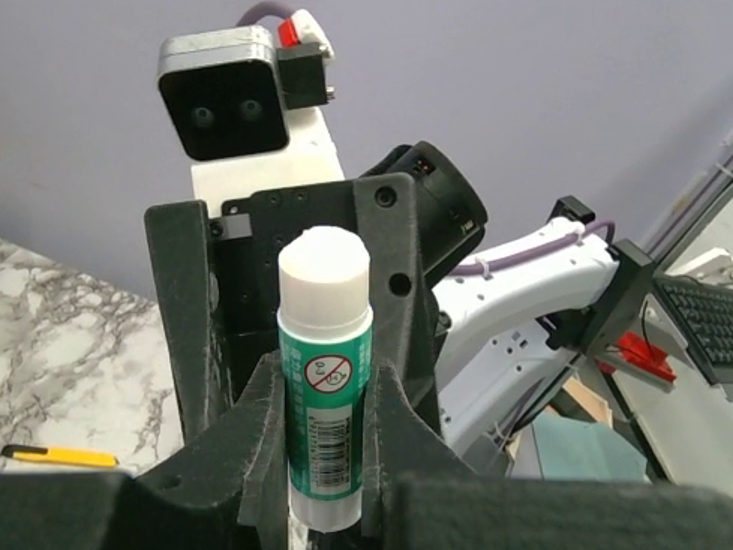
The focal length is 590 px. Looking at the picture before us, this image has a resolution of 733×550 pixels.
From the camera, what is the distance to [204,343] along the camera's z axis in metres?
0.185

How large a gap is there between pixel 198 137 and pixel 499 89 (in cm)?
57.3

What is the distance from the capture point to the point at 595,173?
0.773 meters

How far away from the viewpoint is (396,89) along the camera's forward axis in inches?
28.42

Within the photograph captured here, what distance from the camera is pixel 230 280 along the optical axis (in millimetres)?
220

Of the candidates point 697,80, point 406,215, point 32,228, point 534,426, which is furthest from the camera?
point 534,426

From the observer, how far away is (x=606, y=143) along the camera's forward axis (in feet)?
2.470

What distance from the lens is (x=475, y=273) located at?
409 millimetres

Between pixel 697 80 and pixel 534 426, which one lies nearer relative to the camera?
pixel 697 80

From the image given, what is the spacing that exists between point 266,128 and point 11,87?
662mm

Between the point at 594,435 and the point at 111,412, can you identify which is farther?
the point at 594,435

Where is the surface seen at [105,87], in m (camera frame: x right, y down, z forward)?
(-0.320, -0.229, 0.720)

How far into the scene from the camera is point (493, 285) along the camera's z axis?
0.408 metres

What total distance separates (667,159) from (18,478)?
0.853 metres

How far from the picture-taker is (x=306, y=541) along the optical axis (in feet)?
2.090

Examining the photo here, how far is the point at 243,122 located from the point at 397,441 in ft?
0.534

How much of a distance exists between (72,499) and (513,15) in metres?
0.737

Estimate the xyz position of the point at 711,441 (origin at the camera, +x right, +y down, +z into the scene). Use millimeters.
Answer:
(1017, 491, 1711)

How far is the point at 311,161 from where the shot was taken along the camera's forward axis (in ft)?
0.749

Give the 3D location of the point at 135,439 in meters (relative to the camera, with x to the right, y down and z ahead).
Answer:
(-0.254, 0.181, 0.635)

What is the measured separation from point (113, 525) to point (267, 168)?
0.200 metres

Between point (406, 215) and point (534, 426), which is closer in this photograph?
point (406, 215)

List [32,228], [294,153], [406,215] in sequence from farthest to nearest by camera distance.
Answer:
[32,228], [294,153], [406,215]
